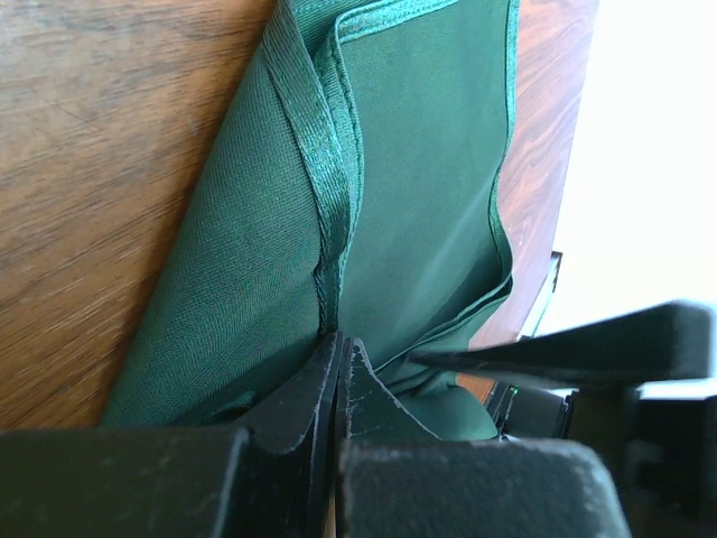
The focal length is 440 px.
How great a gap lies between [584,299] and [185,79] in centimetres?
76.0

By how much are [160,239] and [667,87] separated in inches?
24.90

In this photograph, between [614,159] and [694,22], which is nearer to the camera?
[694,22]

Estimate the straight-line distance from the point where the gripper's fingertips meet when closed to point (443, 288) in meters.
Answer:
0.10

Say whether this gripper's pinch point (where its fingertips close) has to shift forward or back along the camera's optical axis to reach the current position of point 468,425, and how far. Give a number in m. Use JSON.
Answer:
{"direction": "forward", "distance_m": 0.076}

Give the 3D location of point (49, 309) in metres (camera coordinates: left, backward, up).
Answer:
(0.054, -0.074, -0.006)

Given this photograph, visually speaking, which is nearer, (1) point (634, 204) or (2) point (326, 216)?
(2) point (326, 216)

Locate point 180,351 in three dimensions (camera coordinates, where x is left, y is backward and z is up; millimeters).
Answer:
(41, -96, -17)

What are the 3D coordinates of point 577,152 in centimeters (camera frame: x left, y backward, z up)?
(-29.9, -61.2, 16.9)

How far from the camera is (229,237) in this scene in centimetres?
9.8

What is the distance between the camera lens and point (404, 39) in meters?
0.15

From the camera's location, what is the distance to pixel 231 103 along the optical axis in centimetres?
9.5

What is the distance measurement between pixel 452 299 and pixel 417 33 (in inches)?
5.53

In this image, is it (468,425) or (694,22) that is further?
(694,22)

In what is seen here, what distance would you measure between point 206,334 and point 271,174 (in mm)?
40

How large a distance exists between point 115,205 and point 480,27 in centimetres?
17.9

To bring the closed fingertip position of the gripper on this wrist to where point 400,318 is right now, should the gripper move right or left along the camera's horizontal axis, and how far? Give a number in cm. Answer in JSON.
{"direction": "right", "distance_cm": 2.4}

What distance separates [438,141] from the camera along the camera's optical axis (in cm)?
18.6

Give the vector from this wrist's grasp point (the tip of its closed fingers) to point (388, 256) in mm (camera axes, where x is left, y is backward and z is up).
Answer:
(-17, -24, 31)

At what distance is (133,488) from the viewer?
0.100 ft

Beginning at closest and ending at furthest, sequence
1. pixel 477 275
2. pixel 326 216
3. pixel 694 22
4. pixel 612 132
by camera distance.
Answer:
pixel 326 216 < pixel 477 275 < pixel 694 22 < pixel 612 132

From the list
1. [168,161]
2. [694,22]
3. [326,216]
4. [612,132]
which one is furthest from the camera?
[612,132]

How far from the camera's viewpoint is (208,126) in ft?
0.30

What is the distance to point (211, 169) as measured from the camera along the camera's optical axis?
3.62 inches

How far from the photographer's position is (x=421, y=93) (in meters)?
0.17

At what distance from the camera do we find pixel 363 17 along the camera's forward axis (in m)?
0.12

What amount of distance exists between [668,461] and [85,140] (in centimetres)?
18.5
